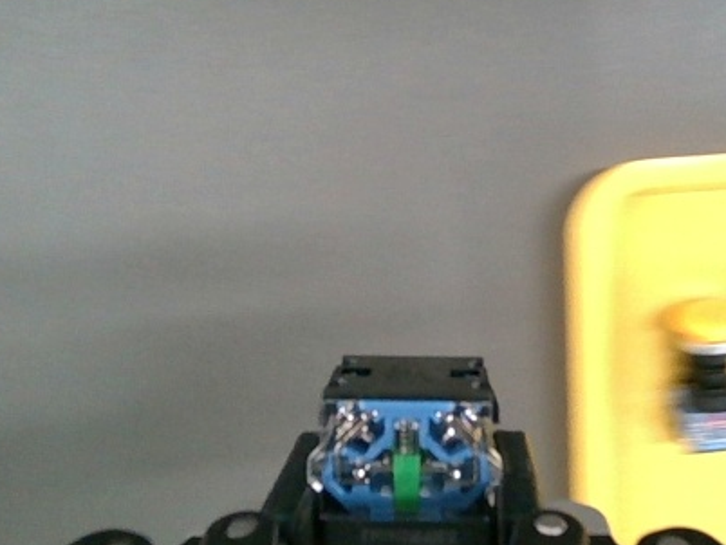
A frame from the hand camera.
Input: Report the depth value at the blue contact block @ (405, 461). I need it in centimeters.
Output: ~12.8 cm
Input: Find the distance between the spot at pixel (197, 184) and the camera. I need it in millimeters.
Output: ~385 mm
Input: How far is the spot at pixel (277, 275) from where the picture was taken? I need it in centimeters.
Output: ~39.5 cm
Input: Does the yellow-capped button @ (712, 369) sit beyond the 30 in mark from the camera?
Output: No
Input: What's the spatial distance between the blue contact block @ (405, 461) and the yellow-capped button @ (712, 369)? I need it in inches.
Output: ~11.2 in
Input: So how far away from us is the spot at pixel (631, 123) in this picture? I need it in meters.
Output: ~0.350 m
